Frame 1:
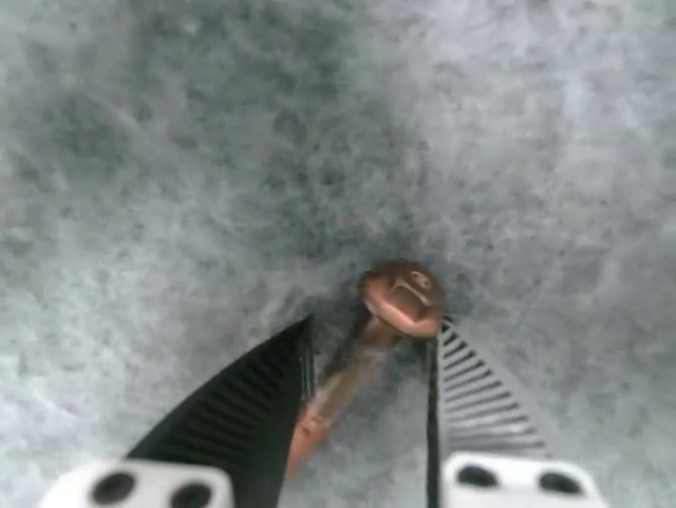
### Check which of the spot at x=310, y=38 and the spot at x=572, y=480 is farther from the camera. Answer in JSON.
{"answer": "spot at x=310, y=38"}

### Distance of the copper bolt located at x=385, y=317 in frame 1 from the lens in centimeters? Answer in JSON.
{"answer_cm": 11.1}

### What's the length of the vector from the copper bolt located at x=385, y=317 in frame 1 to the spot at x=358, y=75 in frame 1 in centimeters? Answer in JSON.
{"answer_cm": 5.4}

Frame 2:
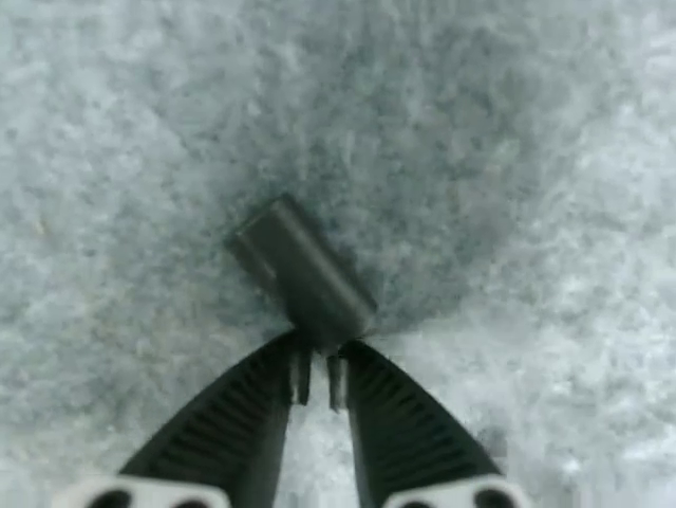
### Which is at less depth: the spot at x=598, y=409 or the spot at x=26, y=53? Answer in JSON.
{"answer": "spot at x=26, y=53"}

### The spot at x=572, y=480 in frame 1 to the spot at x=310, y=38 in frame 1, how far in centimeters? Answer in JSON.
{"answer_cm": 9.0}

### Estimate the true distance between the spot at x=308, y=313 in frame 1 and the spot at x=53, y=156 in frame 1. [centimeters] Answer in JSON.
{"answer_cm": 6.8}

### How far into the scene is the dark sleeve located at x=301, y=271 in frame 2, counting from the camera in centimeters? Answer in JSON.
{"answer_cm": 10.6}

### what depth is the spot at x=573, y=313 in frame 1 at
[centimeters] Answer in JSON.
{"answer_cm": 11.5}

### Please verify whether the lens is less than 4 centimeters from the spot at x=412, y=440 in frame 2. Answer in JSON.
{"answer": false}

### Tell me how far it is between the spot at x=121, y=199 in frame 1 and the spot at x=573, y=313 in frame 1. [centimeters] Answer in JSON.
{"answer_cm": 11.0}

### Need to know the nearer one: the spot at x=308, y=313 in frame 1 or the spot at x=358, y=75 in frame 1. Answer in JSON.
{"answer": "spot at x=358, y=75 in frame 1"}

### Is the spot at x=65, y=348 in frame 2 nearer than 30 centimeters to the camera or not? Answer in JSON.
{"answer": true}

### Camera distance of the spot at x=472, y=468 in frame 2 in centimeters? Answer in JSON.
{"answer_cm": 8.1}

